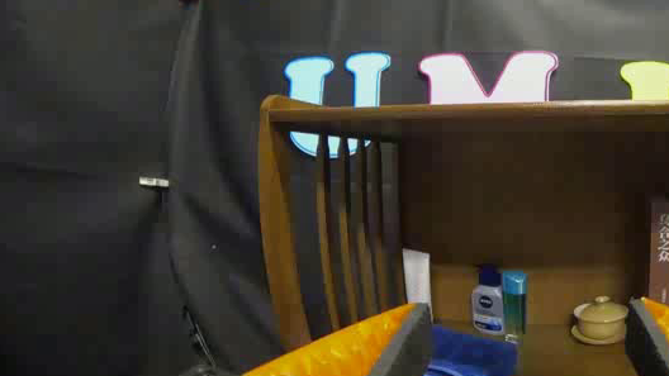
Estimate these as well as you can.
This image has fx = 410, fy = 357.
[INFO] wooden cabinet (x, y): x=549, y=172
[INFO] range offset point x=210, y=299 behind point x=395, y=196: 67.8 cm
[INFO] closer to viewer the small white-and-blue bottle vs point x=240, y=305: The small white-and-blue bottle
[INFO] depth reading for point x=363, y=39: 106.9 cm
